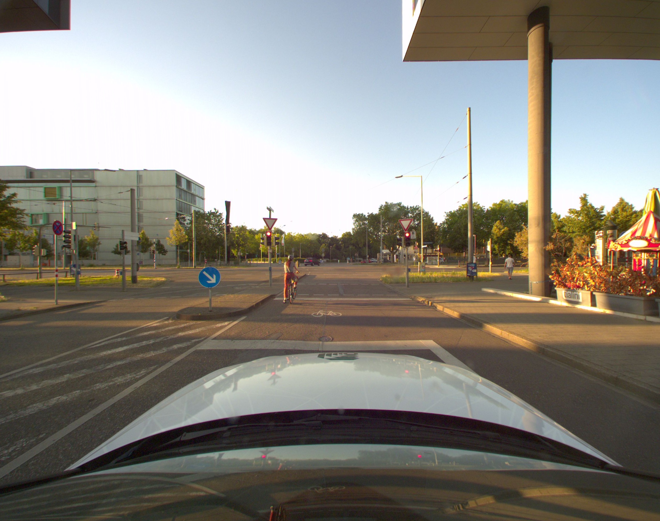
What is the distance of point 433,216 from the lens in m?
58.9

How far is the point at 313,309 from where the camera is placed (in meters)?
7.86

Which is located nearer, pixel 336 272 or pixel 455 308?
pixel 455 308

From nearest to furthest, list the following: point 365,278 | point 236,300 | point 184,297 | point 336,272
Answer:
point 236,300
point 184,297
point 365,278
point 336,272

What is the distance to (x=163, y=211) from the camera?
68.6m

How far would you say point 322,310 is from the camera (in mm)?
7685

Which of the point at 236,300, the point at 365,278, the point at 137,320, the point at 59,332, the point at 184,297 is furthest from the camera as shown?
the point at 365,278

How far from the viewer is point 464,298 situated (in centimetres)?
923

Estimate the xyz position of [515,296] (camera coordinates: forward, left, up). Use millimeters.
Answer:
(9265, -6794, -1400)

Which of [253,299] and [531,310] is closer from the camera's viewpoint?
[531,310]

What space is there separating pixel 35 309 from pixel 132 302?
2633 mm

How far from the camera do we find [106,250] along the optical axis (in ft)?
225

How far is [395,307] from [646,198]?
10.9 meters

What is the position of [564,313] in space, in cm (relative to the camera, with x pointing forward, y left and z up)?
(623, -581, -135)

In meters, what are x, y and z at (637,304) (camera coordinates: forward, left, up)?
(5.64, -6.91, -1.02)

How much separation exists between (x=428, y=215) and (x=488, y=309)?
187ft

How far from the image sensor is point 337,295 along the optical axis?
1121 centimetres

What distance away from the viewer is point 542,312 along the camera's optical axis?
6426 millimetres

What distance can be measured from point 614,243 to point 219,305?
12.4 metres

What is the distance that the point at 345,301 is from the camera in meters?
9.47

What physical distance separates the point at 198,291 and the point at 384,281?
37.6 feet

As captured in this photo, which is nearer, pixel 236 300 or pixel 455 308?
pixel 455 308

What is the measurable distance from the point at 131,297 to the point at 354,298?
11.0m
